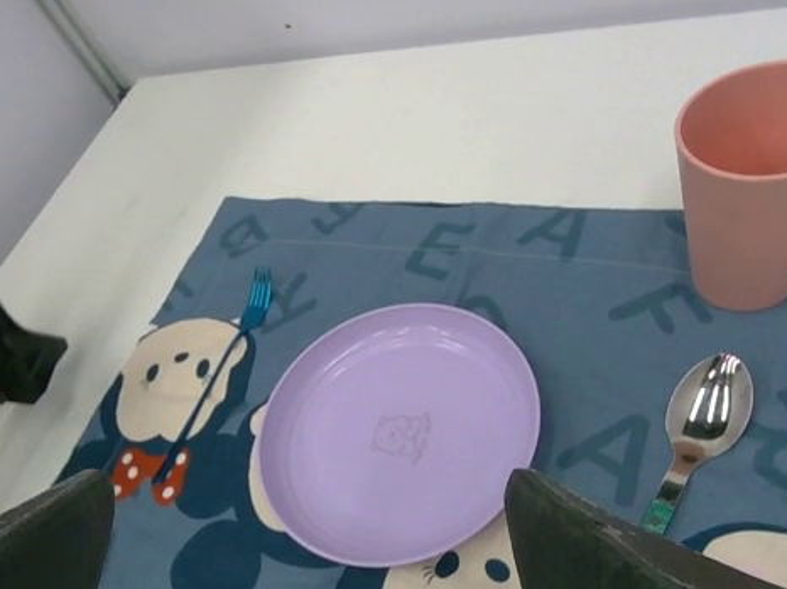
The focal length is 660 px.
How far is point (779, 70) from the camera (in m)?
0.352
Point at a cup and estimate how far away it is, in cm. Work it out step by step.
Position in the image: (772, 134)
Opposite edges: (770, 63), (770, 306)
Span in the image = 306 − 63 = 243 px
Actual span ≈ 13.9 cm
Distance = focal length × actual span ÷ span in the image = 660 × 13.9 ÷ 243 = 37.8 cm
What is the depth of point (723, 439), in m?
0.372
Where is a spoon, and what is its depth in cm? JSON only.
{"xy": [708, 412], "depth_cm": 37.3}
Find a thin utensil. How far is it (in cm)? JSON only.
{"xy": [259, 304], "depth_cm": 59.3}
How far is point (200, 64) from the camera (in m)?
0.890
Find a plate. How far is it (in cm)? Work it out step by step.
Position in the image: (401, 422)
Opposite edges: (270, 499), (530, 369)
Span in the image = √((530 − 270)² + (499 − 369)²) = 291 px
Actual span ≈ 19.4 cm
Distance = focal length × actual span ÷ span in the image = 660 × 19.4 ÷ 291 = 44.0 cm
